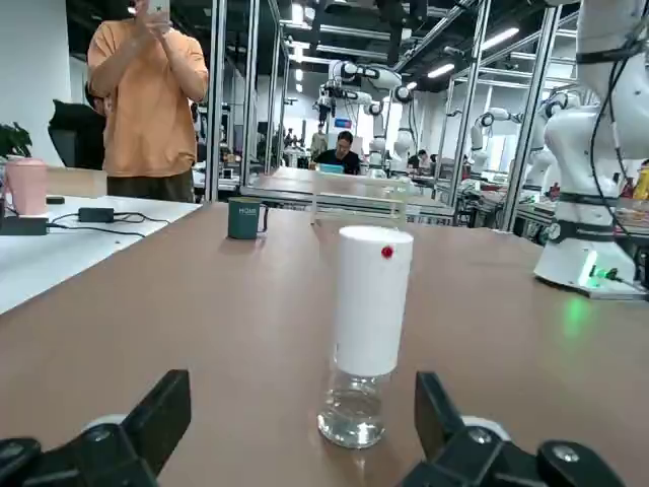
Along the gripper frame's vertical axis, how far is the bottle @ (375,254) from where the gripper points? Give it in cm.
In gripper coordinates, the vertical correction needed to align with the bottle @ (375,254) is 3.0 centimetres up.
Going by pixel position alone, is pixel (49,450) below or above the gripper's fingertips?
Pixel (49,450) appears below the gripper's fingertips in the image.
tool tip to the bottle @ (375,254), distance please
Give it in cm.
Measured from the fingertips, the bottle @ (375,254) is 15.0 centimetres away.
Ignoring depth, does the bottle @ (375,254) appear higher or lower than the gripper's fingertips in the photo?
In the photo, the bottle @ (375,254) appears higher than the gripper's fingertips.
